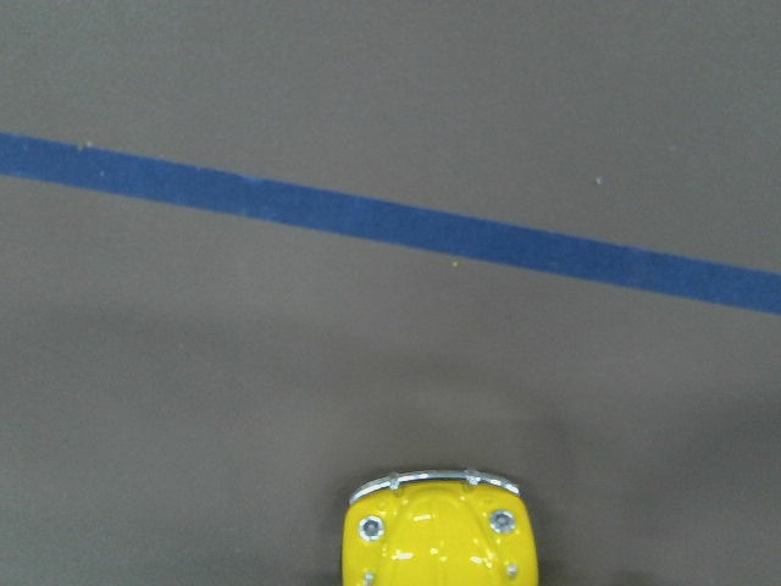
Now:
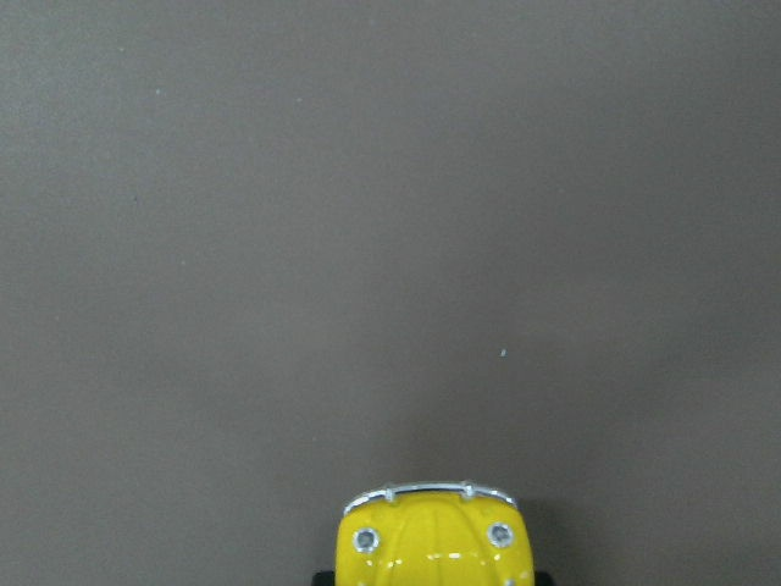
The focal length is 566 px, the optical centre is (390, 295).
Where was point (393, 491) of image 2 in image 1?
moved
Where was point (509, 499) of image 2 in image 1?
moved
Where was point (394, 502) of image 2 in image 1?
moved
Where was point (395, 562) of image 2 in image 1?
moved
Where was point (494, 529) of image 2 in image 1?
moved
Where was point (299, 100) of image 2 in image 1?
out of view
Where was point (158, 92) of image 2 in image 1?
out of view
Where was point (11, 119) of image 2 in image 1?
out of view
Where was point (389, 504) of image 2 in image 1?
moved
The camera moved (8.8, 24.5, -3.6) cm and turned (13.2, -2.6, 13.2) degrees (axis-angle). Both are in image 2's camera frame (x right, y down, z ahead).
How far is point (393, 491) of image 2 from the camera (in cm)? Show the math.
Match in image 1: it moved, so can't triangulate
Depth ≈ 14.0 cm
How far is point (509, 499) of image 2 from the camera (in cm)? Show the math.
Match in image 1: it moved, so can't triangulate
Depth ≈ 14.0 cm
